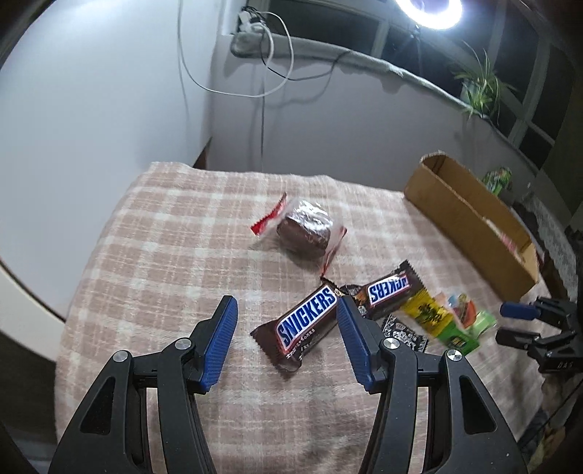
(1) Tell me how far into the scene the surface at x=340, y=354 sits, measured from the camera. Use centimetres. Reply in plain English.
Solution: 14.5 centimetres, roughly.
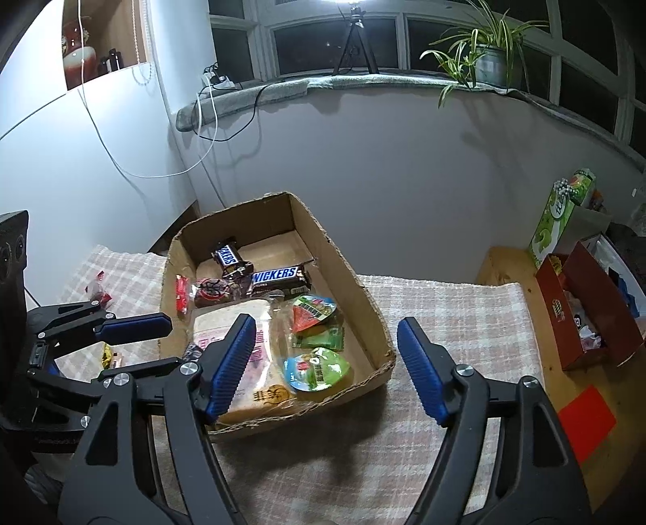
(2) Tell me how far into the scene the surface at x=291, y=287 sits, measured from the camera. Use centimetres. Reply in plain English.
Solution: 25.2 centimetres, roughly.
